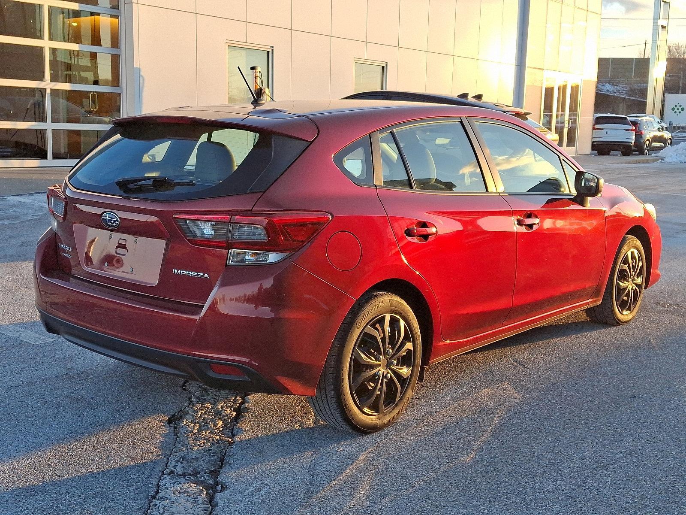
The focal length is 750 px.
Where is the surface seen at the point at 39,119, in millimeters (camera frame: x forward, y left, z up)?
(14039, 5713, 2601)

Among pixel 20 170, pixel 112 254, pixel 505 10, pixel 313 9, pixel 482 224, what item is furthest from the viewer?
pixel 505 10

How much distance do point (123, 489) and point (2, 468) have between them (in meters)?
0.59

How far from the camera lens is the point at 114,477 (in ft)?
10.1

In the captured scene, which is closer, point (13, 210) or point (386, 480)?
point (386, 480)

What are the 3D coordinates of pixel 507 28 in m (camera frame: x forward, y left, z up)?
(24.55, -5.42, 7.51)

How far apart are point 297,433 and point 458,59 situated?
1998 cm

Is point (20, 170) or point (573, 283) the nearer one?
point (573, 283)

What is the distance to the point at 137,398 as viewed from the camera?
394 cm

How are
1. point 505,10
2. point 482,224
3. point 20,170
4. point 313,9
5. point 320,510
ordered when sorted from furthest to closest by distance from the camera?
point 505,10 → point 313,9 → point 20,170 → point 482,224 → point 320,510

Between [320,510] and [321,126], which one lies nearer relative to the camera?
[320,510]

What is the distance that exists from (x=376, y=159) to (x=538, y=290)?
152cm

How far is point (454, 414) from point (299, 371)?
1045 mm

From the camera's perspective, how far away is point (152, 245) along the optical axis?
324cm

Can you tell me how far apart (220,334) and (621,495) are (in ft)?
5.81

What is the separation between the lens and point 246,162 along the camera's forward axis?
328cm

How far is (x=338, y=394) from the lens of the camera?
3.40 meters

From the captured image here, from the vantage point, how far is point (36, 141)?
14.1m

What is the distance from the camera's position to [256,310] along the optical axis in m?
3.09

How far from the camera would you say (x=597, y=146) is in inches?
1266

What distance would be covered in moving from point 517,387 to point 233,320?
6.38 feet

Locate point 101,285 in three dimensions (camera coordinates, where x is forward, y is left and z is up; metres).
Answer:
(3.44, 1.11, -0.13)

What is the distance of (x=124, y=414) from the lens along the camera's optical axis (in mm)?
3738
